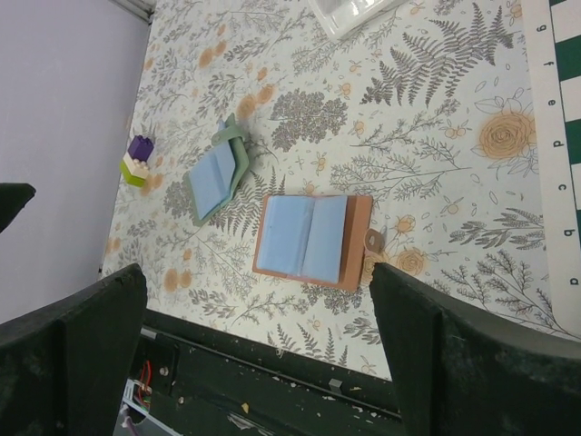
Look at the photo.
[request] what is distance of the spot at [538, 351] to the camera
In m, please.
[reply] about 0.068 m
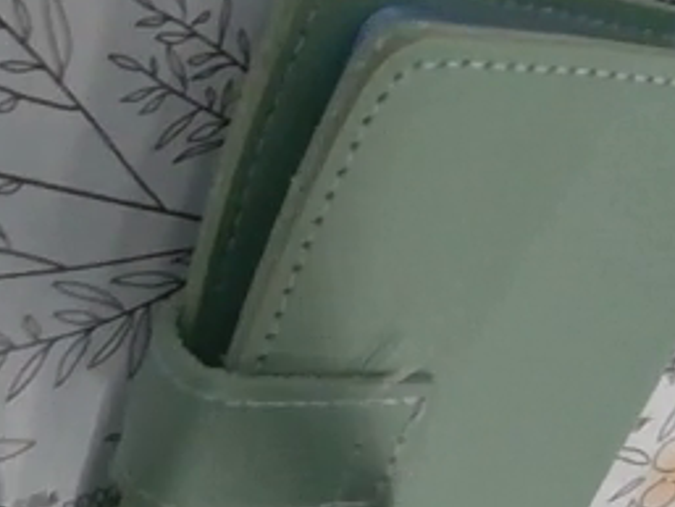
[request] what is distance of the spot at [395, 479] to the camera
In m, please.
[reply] about 0.142 m
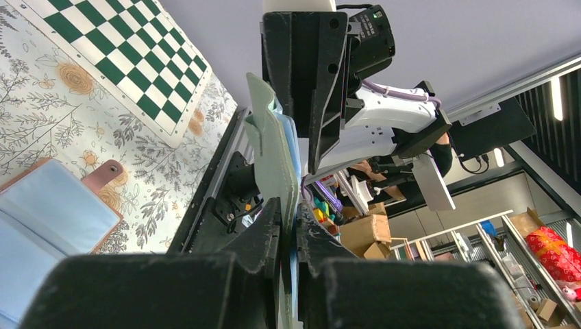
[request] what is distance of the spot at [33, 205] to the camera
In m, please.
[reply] about 0.280 m
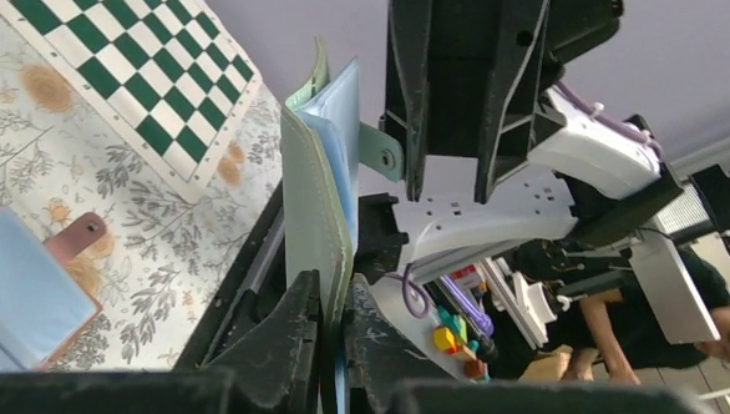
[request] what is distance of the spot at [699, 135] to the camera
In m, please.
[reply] about 0.816 m
